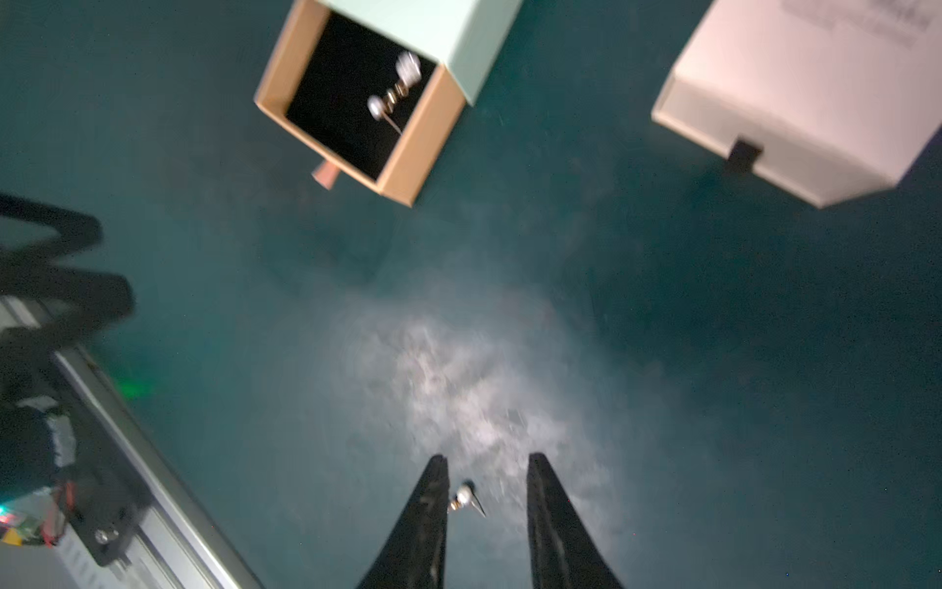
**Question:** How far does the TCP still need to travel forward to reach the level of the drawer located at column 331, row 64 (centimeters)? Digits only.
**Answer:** 16.1

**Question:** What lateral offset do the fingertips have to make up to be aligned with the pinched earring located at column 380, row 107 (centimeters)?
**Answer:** 5.7 to the left

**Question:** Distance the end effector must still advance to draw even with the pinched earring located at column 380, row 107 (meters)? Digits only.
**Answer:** 0.142

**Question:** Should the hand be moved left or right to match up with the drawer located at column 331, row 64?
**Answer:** left

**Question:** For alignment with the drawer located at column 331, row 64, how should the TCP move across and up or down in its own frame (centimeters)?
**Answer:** 8.7 to the left, then 11.2 up

